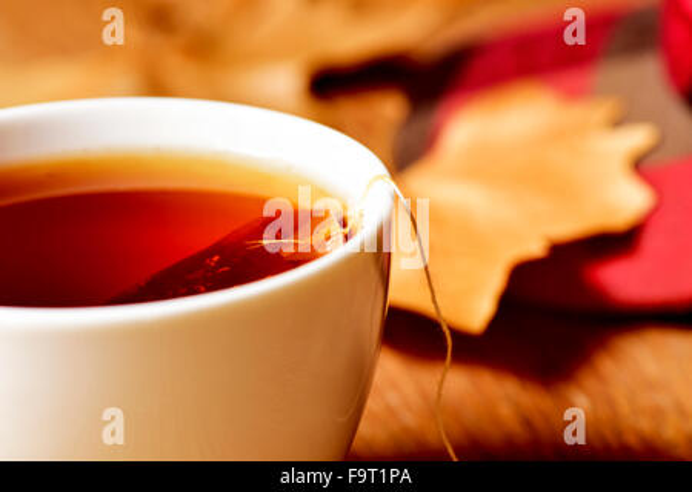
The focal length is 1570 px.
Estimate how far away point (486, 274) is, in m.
0.386
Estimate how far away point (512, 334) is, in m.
0.387
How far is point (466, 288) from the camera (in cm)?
38.1
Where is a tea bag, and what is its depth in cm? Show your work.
Position in the image: (231, 263)
Edges: (108, 303), (342, 229)
Size in the image = √((342 - 108)² + (303 - 229)²) = 245 px
Actual size ≈ 4.7 cm
Depth = focal length × actual size / size in the image = 1570 × 4.7 / 245 = 30.1 cm
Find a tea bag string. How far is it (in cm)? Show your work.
Position in the image: (435, 306)
Edges: (389, 177), (457, 460)
Size in the image = √((457 - 389)² + (460 - 177)²) = 291 px
Actual size ≈ 5.9 cm
Depth = focal length × actual size / size in the image = 1570 × 5.9 / 291 = 31.8 cm
